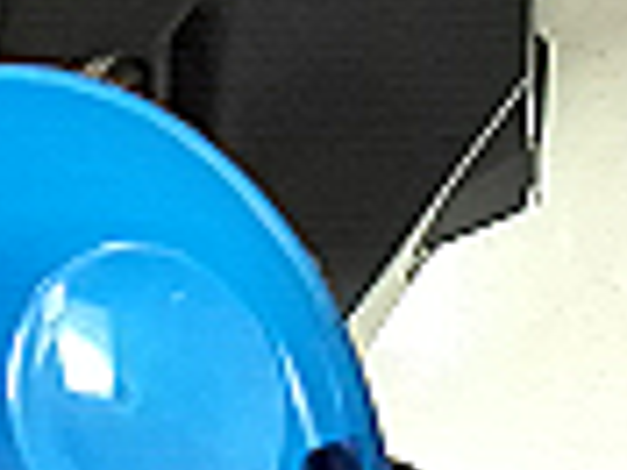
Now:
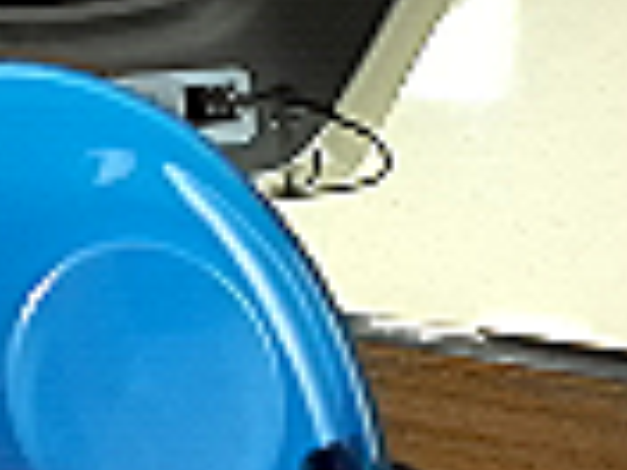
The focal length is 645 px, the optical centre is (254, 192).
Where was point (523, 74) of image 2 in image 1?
[446, 395]
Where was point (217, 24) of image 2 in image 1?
hidden
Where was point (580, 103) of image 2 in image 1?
[500, 433]
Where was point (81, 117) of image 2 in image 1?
moved
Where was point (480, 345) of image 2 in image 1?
out of view
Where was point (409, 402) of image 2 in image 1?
out of view
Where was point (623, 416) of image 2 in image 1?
out of view
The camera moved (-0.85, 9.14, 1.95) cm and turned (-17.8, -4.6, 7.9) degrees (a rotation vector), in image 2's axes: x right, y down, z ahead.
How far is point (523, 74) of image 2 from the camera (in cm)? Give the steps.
Same point in image 1: (446, 395)
Lens distortion: small
With the camera's turn undone = (446, 395) rotated by (17.8, 4.6, -7.9) degrees = (507, 160)
Disparity in y = 160 - 74 = 86 px
Pixels from centre = 160 - 192 = -32 px
Depth = (focal length * move down - pixels from centre * move ahead) / disparity = (645 * 9.14 - (-32) * 1.95) / 86 = (5895.3 - (-62.4)) / 86 = 5957.7 / 86 = 69.3 cm
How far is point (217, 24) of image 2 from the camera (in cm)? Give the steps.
Same point in image 1: hidden, so can't triangulate
Estimated depth ≈ 41.9 cm
